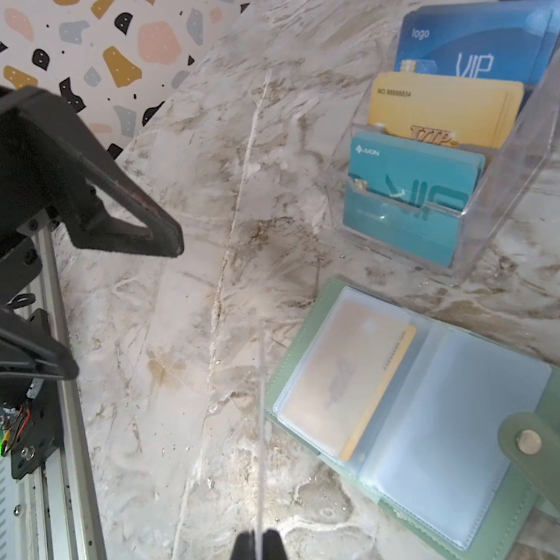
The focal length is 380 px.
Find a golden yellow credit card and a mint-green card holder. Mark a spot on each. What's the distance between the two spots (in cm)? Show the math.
Golden yellow credit card: at (439, 110), depth ≈ 22.4 cm
Mint-green card holder: at (545, 477), depth ≈ 16.1 cm
Gap across the image ≈ 18.0 cm
Depth gap = 22.4 - 16.1 = 6.3 cm
Distance = sqrt(gap across the image^2 + depth gap^2) = sqrt(18.0^2 + 6.3^2) = 19.1 cm
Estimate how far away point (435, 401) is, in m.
0.209
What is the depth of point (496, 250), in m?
0.228
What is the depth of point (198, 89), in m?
0.502
